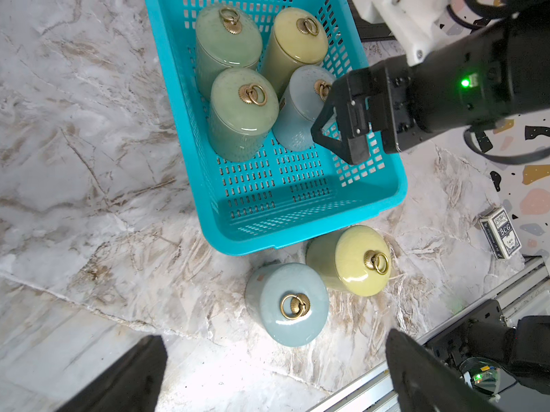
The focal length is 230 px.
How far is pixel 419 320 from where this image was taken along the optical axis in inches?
15.46

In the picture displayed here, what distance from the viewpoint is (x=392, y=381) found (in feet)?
0.294

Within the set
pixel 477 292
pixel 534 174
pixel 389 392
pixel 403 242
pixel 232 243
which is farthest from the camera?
pixel 534 174

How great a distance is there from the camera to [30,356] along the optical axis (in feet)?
0.757

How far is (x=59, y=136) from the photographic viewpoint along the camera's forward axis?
0.917ft

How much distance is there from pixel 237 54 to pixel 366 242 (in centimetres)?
25.7

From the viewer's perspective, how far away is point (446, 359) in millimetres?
384

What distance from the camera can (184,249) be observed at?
0.976 feet

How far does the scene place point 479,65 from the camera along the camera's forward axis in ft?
0.469

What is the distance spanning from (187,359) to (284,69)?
0.363 m

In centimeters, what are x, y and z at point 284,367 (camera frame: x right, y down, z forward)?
(1.3, 20.6, 30.7)

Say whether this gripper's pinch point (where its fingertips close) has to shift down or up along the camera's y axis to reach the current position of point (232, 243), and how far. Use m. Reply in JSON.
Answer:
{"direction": "up", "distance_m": 0.020}

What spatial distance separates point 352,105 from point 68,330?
352mm

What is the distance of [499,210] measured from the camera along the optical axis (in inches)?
19.56

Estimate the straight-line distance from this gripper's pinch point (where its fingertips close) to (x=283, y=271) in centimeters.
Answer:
15.4

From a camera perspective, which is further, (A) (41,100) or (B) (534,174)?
(B) (534,174)

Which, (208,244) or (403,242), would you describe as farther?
(403,242)

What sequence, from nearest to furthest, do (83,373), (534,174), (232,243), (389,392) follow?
(232,243)
(83,373)
(389,392)
(534,174)

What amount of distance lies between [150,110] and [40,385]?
31.2cm

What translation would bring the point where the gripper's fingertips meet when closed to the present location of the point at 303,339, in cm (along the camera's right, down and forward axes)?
(2.8, 7.4, 13.8)

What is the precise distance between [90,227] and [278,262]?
9.26 inches

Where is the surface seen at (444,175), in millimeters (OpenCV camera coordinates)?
(355, -58, 484)

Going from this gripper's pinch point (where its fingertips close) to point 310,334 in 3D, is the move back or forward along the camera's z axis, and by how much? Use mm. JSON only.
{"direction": "forward", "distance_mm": 142}

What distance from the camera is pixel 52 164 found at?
0.272m

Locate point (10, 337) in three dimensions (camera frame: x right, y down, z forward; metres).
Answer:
(-0.267, 0.124, 0.229)

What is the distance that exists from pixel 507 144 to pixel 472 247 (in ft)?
0.898

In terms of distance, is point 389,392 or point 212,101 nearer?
point 212,101
